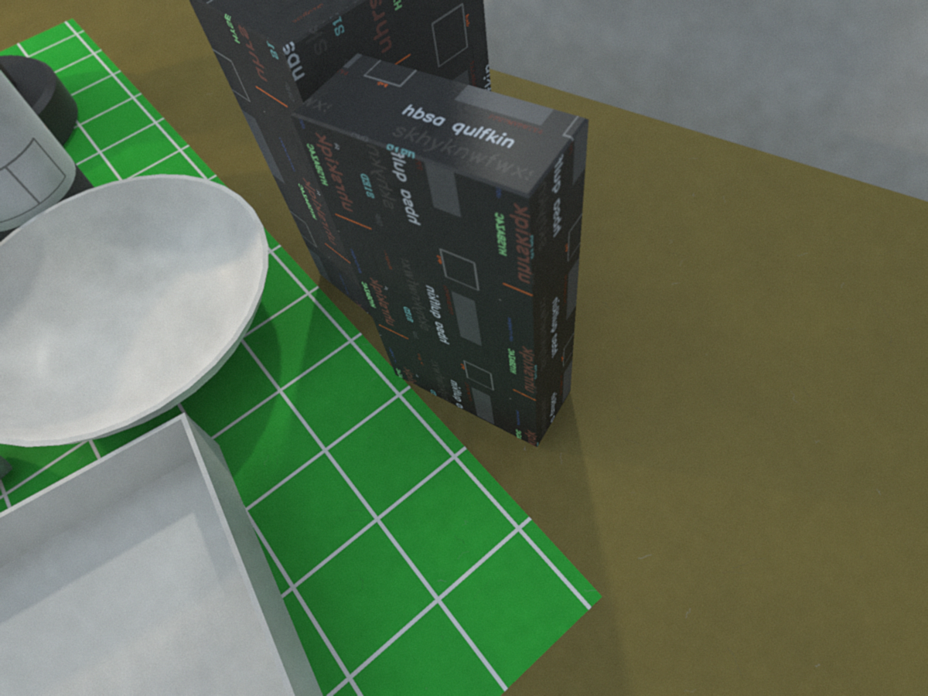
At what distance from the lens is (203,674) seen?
10.36 inches

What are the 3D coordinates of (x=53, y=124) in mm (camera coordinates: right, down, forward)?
(-313, -170, 472)

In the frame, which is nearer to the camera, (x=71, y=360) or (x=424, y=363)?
(x=424, y=363)

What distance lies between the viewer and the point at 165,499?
309mm

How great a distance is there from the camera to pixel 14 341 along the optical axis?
1.174ft

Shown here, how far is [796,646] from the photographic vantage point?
0.812 feet

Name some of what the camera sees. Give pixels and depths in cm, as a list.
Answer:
- box [457, 232]: 19.8 cm

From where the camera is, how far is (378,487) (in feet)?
0.99

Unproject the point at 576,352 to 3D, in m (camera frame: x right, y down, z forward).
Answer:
(0.061, 0.002, 0.333)

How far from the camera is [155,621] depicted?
0.28 m

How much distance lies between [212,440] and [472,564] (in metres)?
0.15

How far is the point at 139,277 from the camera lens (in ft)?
1.29

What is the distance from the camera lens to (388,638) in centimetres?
26.6

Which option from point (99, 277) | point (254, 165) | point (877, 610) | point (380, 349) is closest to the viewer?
point (877, 610)

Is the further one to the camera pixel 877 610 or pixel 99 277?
pixel 99 277

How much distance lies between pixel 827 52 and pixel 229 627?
0.54 m

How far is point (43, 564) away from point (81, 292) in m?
0.17

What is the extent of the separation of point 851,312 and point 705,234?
0.288 ft
